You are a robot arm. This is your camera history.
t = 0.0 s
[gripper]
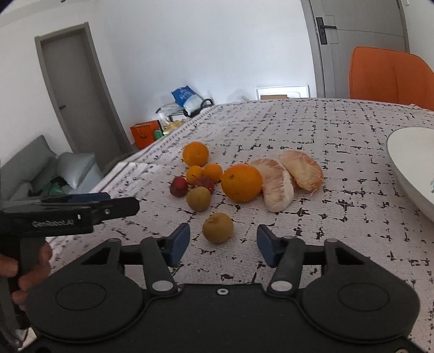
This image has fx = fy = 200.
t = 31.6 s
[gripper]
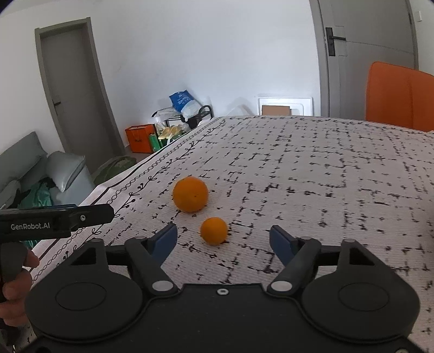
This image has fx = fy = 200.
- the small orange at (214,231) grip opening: 2.5 centimeters
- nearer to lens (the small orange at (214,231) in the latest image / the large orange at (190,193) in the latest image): the small orange
